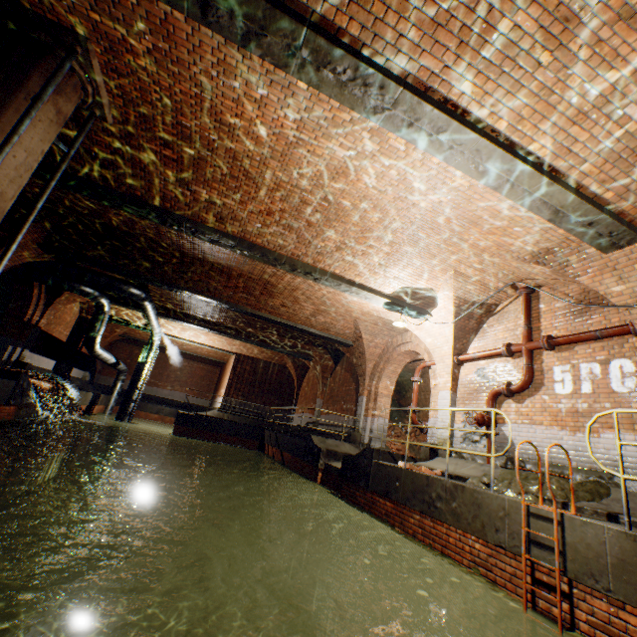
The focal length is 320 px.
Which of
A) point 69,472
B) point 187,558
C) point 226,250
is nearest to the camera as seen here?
point 226,250

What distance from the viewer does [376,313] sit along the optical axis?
11328mm

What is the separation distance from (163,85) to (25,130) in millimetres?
1974

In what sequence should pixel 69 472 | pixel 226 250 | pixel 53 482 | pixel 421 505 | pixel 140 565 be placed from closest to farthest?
pixel 421 505 < pixel 226 250 < pixel 140 565 < pixel 53 482 < pixel 69 472

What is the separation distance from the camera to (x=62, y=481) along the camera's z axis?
54.2ft

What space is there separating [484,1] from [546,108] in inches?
58.7

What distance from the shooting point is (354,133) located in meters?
4.76

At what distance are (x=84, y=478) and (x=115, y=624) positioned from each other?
13.5 metres

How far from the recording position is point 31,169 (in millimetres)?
4461

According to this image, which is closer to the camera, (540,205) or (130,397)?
(540,205)

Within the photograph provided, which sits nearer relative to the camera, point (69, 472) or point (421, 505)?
point (421, 505)

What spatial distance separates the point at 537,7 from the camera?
3.20 metres

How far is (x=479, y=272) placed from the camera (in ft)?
25.7

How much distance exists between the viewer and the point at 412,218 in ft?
21.4

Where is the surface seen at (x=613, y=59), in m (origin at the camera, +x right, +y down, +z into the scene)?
(3.21, -2.82, 3.46)

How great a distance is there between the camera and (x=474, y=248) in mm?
7008

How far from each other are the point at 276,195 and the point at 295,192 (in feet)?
1.47

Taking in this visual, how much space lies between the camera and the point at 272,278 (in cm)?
1049

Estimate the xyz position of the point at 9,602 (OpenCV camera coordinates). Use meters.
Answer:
(-7.88, 7.25, 8.12)

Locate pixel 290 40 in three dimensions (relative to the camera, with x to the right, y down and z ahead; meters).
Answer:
(-0.32, -3.11, 3.56)

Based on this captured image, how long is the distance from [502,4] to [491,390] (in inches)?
291

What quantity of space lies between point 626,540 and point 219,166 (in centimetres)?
804
